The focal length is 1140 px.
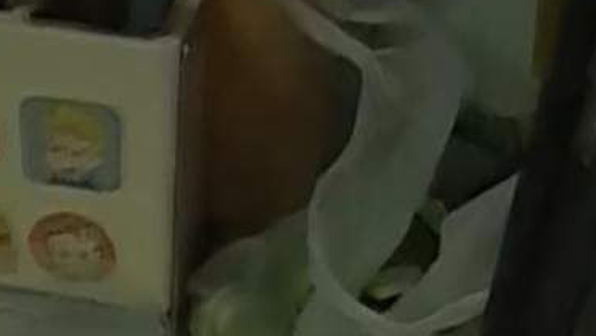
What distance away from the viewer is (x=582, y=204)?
0.54 m

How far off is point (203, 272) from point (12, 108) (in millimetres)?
180

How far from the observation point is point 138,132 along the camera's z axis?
662mm

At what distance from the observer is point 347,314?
0.60 metres

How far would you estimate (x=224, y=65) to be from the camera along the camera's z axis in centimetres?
71.3

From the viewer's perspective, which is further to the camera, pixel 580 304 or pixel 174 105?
pixel 174 105

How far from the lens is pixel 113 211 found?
2.328ft

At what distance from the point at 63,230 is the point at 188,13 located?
0.526ft

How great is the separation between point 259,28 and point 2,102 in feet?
0.52

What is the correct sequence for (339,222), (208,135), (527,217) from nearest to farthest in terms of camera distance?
(527,217), (339,222), (208,135)

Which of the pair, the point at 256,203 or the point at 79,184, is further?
the point at 256,203

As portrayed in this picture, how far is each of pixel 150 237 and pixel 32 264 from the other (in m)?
0.08

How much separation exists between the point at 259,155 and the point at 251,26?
11.6 centimetres

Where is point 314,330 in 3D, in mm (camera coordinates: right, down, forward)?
(9, 89, 625)

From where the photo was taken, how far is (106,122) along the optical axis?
2.193 ft

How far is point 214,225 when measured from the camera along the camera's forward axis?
2.655 feet

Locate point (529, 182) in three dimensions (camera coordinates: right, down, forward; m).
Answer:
(0.111, 0.007, 0.549)

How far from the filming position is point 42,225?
2.383ft

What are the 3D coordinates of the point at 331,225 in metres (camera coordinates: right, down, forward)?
(0.019, 0.033, 0.654)

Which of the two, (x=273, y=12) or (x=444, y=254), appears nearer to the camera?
(x=444, y=254)

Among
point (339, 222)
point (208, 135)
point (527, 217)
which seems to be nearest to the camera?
point (527, 217)

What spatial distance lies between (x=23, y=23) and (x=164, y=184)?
0.416 feet

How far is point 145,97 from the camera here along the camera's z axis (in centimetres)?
66.0
